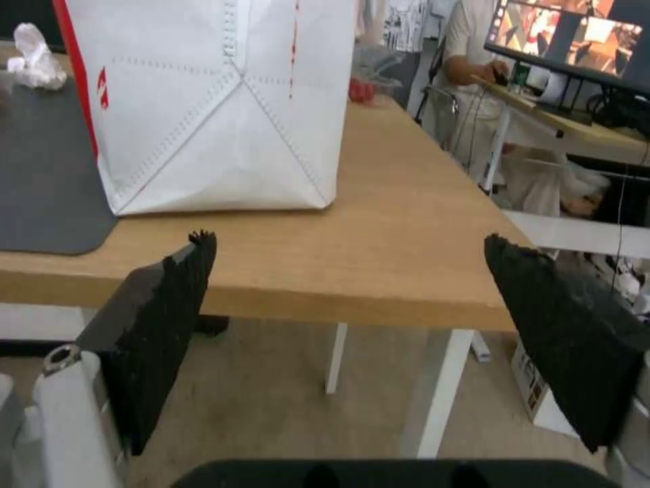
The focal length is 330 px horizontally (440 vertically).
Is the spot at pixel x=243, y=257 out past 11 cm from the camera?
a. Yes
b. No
a

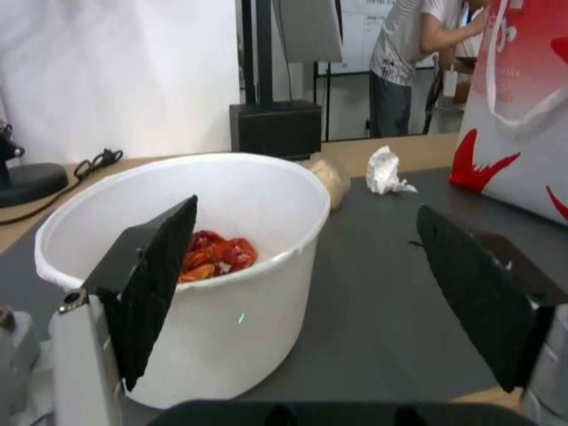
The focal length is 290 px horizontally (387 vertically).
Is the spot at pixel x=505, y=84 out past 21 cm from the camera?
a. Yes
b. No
a

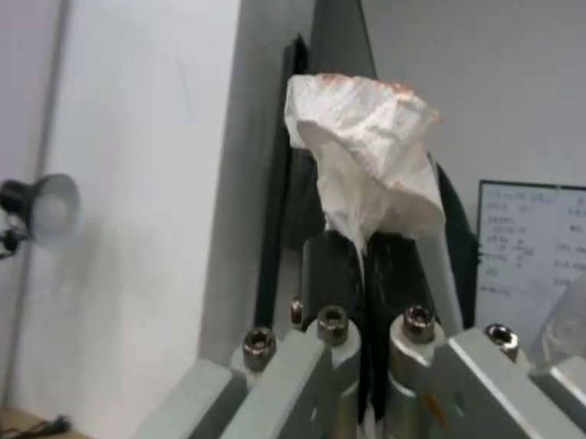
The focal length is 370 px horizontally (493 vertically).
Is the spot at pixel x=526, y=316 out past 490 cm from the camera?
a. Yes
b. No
b

